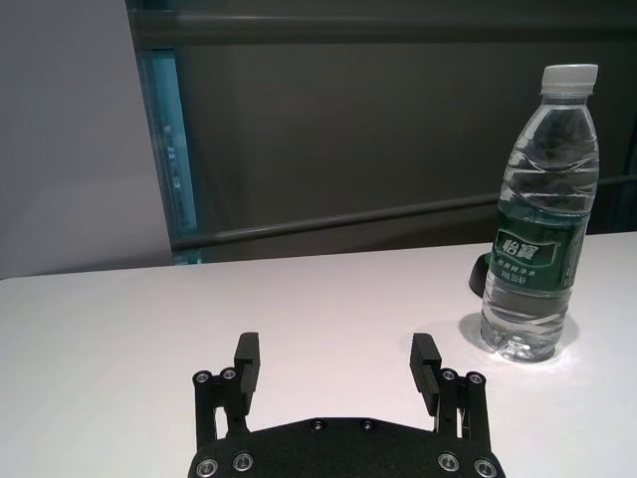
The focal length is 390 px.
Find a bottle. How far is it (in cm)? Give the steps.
Position in the image: (542, 214)
Opposite edges: (504, 357), (573, 64)
Apparent span = sqrt((573 - 504)^2 + (357 - 64)^2) = 301 px
Physical span ≈ 23.2 cm
Depth = focal length * physical span / apparent span = 390 * 23.2 / 301 = 30.1 cm
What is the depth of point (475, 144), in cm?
105.5
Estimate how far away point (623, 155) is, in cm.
121.4
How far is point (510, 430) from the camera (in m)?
0.263
